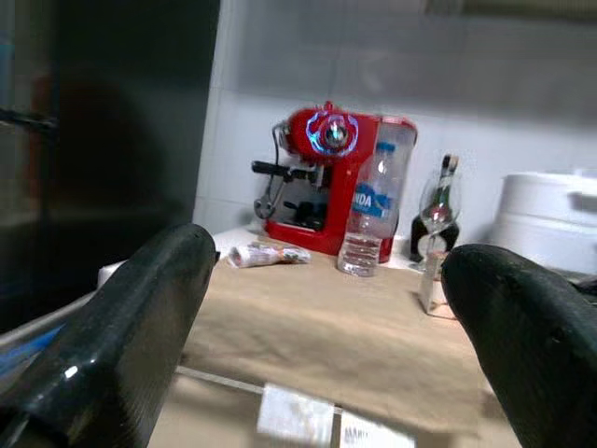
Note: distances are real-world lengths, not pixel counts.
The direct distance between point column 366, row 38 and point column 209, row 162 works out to 46.0 centimeters.
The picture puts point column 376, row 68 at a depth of 84.5 centimeters.
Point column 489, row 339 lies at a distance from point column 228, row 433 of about 38.0 centimeters.
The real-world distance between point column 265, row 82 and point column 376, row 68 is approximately 25.5 centimeters.
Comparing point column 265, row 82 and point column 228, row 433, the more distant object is point column 265, row 82.
